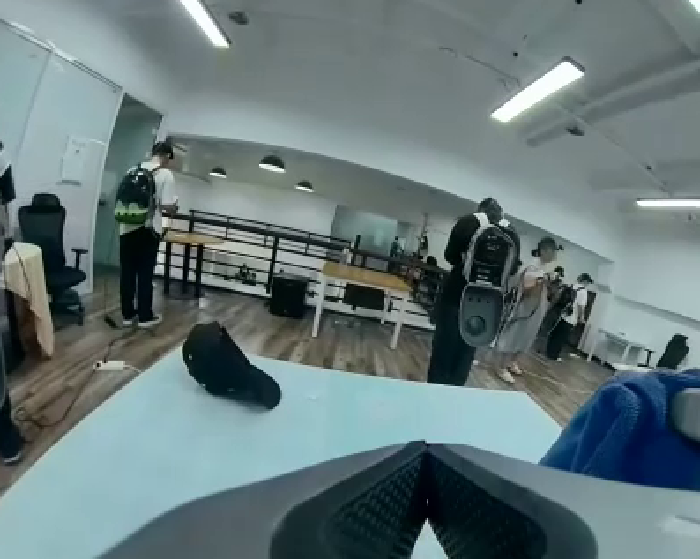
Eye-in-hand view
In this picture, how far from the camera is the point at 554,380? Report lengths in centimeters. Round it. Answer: about 258 centimeters
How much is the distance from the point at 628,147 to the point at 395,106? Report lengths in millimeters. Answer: about 3248 millimeters
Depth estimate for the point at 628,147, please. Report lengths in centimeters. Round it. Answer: about 214 centimeters
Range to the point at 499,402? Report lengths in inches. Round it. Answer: about 28 inches
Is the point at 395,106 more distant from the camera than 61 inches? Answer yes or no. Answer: yes
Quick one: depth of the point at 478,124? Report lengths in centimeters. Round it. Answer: about 338 centimeters
